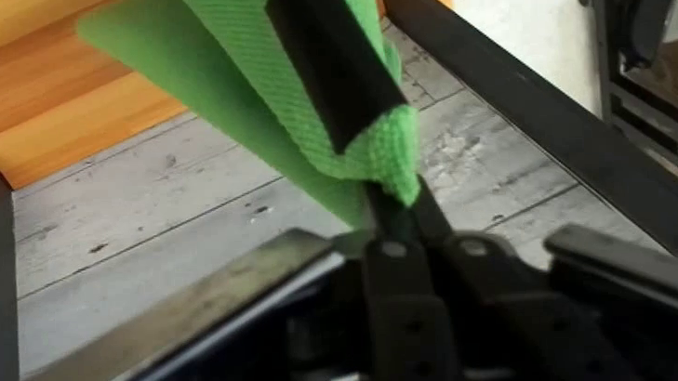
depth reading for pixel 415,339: 96 mm
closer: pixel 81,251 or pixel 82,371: pixel 82,371
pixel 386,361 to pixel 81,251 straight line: 394 mm
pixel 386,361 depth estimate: 91 mm
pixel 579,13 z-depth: 1366 mm
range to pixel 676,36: 1351 mm
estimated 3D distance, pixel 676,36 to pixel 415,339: 1444 mm
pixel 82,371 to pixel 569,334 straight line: 67 mm
